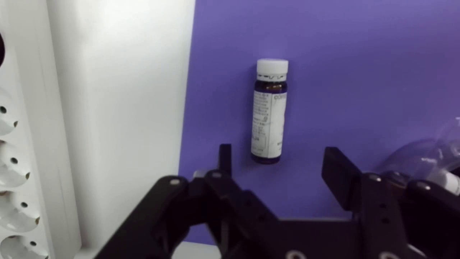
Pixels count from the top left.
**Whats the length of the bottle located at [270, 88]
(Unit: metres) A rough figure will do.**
0.08 metres

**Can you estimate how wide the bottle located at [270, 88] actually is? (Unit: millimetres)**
23 millimetres

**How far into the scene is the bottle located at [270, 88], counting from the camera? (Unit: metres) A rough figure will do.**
0.18 metres

